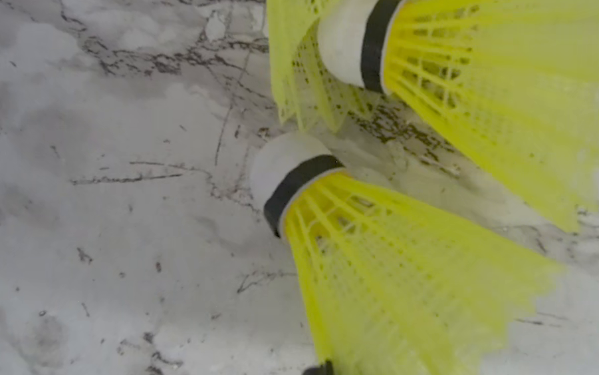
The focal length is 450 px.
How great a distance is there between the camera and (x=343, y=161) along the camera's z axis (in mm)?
139

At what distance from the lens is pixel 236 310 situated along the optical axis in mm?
147

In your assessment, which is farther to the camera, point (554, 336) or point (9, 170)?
point (9, 170)

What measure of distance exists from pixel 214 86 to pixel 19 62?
69 mm

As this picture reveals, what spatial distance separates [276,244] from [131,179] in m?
0.052

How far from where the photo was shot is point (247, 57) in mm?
143

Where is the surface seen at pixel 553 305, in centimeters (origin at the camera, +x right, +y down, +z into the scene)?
(7.5, 3.2, 13.1)

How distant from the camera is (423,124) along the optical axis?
13.6 cm

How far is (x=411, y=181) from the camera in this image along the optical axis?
0.449 ft

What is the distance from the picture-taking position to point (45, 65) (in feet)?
0.506

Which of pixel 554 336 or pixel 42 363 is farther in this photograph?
pixel 42 363

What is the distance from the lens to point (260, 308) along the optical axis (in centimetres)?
14.5

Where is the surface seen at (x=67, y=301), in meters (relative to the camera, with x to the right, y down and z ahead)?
(-0.075, 0.033, 0.156)

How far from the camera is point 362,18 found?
10.2 centimetres

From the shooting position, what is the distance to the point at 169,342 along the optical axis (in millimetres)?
151

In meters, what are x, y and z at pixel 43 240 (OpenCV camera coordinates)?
(-0.084, 0.015, 0.156)

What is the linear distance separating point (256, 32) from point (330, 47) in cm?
4.3

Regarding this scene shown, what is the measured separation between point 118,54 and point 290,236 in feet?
0.278

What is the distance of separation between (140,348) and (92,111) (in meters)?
0.073

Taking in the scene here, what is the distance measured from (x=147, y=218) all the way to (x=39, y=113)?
0.051 metres
